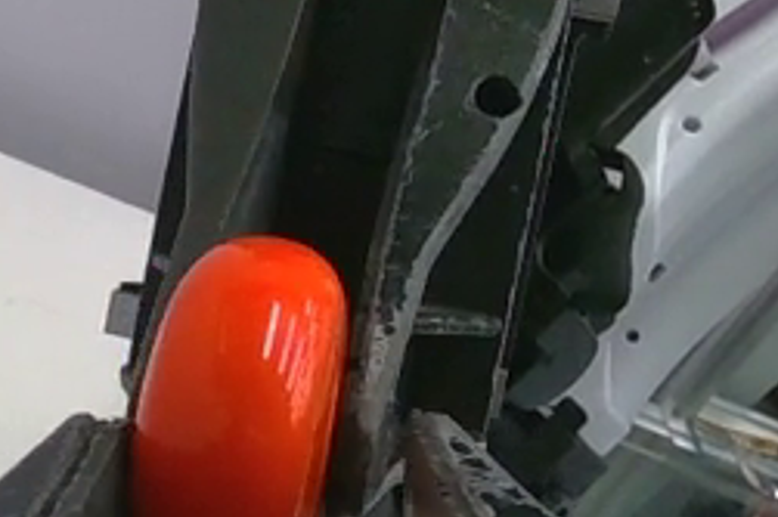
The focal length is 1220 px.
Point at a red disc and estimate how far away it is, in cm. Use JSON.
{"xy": [240, 391], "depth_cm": 13.2}
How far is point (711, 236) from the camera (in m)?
0.46
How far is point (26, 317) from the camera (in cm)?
63.1
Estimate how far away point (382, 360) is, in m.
0.16
